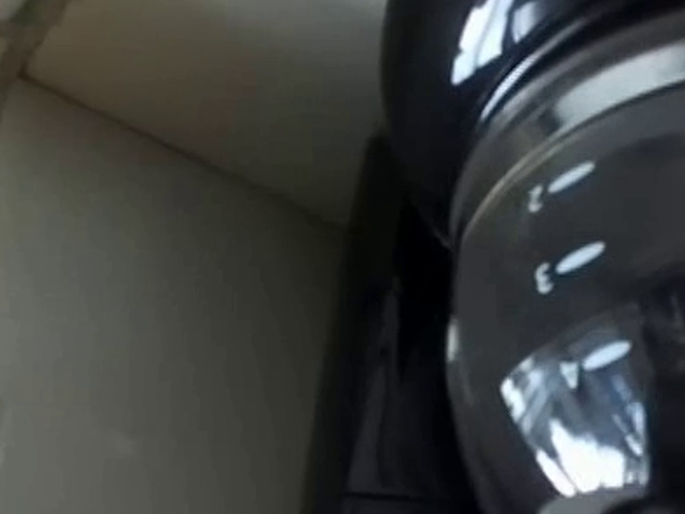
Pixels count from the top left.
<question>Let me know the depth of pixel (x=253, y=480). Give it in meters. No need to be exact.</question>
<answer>0.29 meters</answer>
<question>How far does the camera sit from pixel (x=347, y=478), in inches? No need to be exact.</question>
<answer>10 inches</answer>
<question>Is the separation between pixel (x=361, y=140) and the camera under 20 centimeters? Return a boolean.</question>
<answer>false</answer>
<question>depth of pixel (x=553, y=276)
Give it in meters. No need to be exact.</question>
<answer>0.19 meters</answer>
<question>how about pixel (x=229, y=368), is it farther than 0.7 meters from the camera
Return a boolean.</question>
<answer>false</answer>
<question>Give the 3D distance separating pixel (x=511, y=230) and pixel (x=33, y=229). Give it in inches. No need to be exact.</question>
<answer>5 inches</answer>
